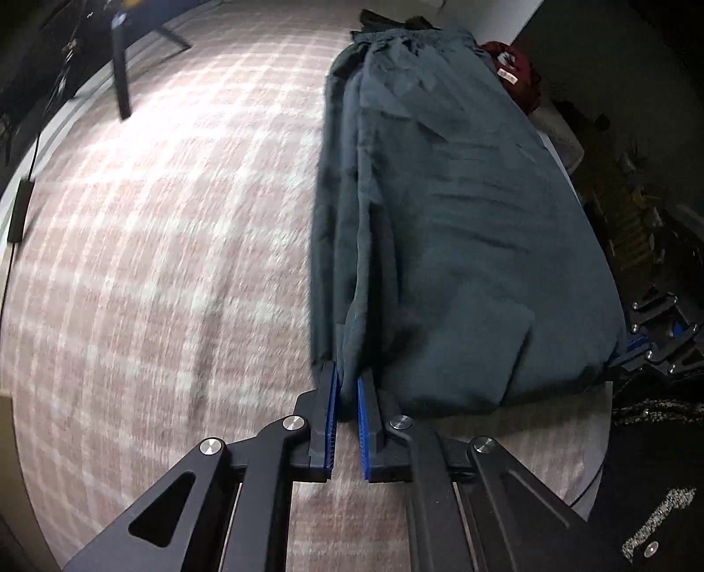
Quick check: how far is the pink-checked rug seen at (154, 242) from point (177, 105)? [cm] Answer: I'd say 19.0 centimeters.
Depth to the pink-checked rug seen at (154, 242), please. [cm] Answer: Roughly 17.0 centimeters from the viewpoint.
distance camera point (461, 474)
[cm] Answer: 6.1 centimeters, roughly.
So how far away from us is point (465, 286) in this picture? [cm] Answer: Roughly 15.5 centimeters from the viewpoint.
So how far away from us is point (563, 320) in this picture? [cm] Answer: Looks like 14.6 centimeters.
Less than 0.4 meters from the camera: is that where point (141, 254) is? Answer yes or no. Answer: Yes
